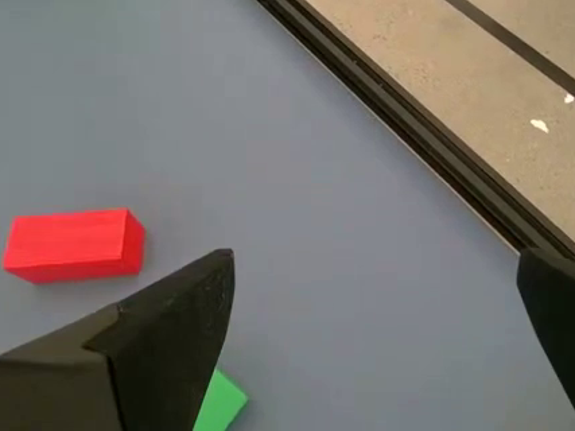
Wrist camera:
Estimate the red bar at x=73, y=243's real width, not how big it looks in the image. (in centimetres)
3.8 cm.
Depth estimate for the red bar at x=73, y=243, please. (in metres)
0.229 m.
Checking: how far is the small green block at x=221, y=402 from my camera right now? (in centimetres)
20.8 cm.
